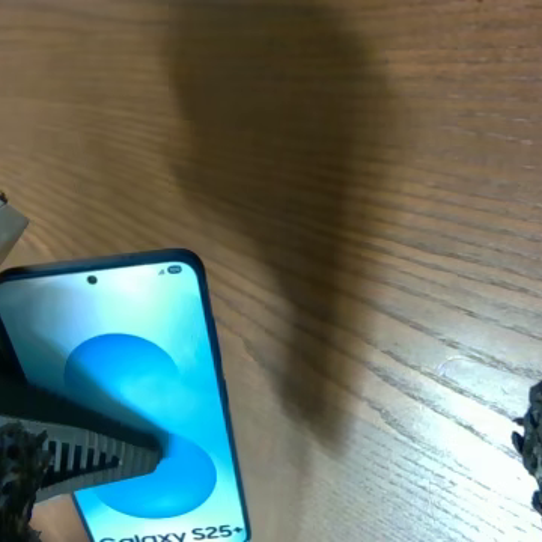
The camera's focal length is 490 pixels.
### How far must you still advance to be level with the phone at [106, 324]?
Something like 7.7 centimetres.

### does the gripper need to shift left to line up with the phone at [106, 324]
yes

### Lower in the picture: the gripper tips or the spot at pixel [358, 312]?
In the picture, the gripper tips appear lower than the spot at pixel [358, 312].

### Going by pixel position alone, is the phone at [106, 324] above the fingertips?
Yes.

